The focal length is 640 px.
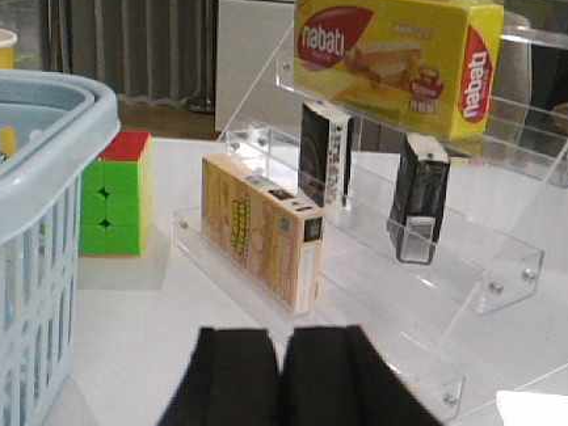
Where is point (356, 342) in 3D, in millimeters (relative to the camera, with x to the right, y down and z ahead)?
(12, 21, 107)

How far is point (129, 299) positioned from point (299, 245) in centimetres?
14.9

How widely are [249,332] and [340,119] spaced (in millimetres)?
393

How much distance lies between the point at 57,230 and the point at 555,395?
1.106ft

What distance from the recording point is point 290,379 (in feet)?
0.327

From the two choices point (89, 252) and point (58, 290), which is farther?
point (89, 252)

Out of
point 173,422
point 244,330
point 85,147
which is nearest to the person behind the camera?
point 173,422

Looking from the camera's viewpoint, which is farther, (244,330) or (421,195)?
(421,195)

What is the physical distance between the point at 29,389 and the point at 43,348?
0.076 ft

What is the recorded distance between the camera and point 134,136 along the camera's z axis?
0.601 metres

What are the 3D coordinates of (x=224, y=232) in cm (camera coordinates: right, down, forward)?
(-5.2, 1.7, 56.5)

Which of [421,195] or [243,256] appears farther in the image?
[243,256]

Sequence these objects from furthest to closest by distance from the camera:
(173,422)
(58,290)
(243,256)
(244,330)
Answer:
(243,256), (58,290), (244,330), (173,422)

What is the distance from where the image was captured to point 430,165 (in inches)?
15.97

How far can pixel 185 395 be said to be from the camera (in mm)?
92

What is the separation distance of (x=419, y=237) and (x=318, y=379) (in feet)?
1.075

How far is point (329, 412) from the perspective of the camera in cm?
9.1

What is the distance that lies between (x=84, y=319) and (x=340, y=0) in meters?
0.321

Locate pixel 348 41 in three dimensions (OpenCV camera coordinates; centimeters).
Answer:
(5.2, -14.0, 52.5)

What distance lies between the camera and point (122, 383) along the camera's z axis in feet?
1.376

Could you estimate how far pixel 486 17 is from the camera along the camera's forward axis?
43.2cm

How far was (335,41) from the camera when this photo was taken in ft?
1.764

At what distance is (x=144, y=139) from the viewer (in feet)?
1.969
